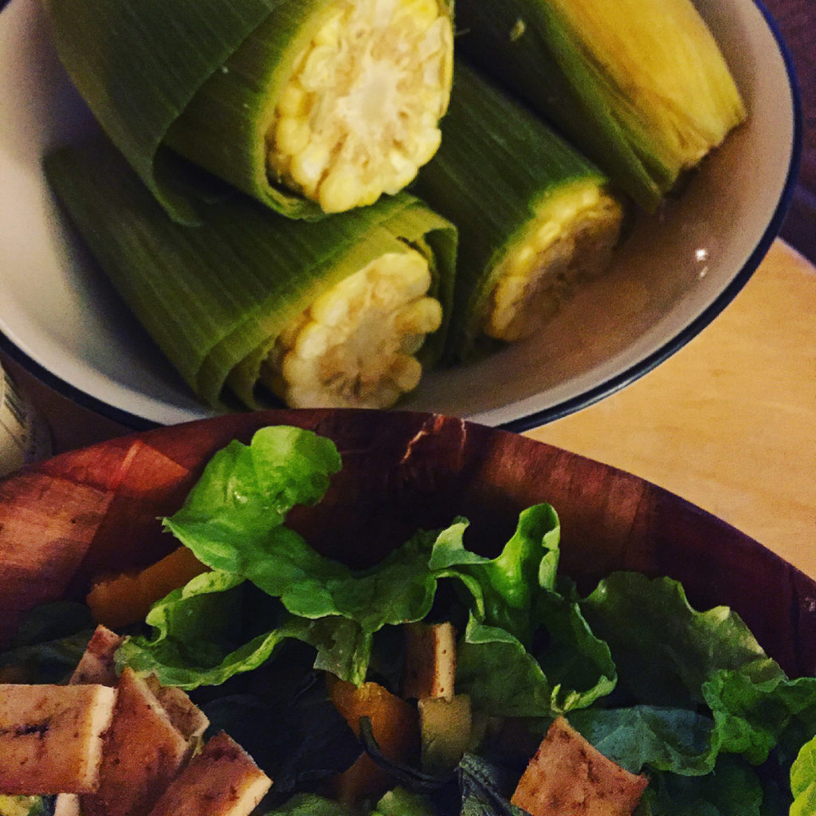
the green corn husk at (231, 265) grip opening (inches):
2.6
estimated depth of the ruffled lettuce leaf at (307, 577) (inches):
12.1
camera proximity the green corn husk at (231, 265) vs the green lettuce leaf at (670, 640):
green lettuce leaf
